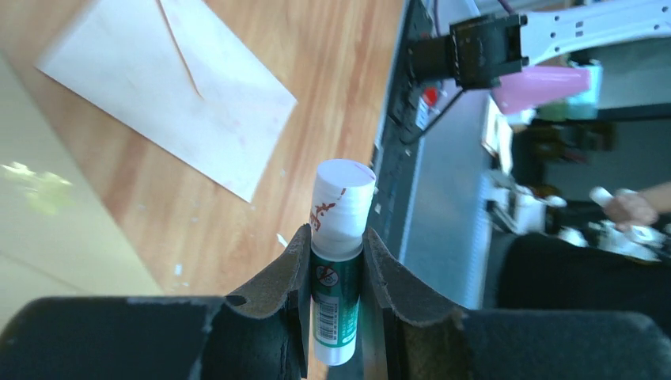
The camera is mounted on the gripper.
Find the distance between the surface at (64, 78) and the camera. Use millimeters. 193 millimeters
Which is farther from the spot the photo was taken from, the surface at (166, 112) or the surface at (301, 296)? The surface at (166, 112)
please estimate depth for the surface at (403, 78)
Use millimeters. 490 millimeters
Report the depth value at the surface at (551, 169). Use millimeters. 3651 millimeters
